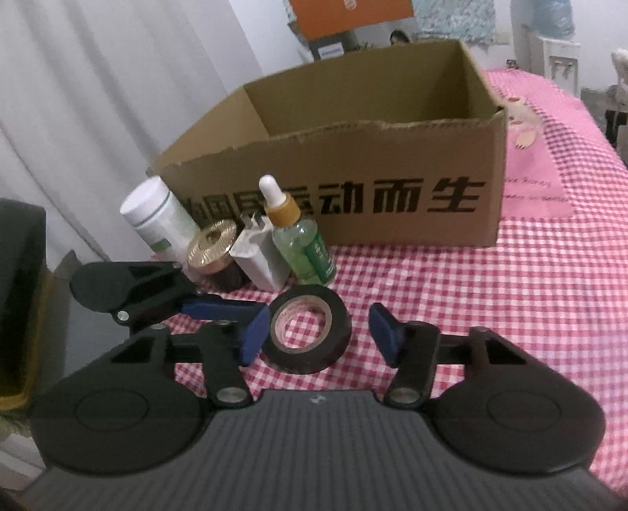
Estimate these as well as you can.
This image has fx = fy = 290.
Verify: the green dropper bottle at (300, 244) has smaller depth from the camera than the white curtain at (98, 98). Yes.
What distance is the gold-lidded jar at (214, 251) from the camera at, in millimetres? Approximately 233 mm.
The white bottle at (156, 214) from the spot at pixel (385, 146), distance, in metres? Approximately 0.196 m.
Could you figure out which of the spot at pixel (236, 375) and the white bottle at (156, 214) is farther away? The white bottle at (156, 214).
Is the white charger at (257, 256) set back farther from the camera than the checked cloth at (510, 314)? Yes.
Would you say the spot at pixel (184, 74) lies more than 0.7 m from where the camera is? Yes.
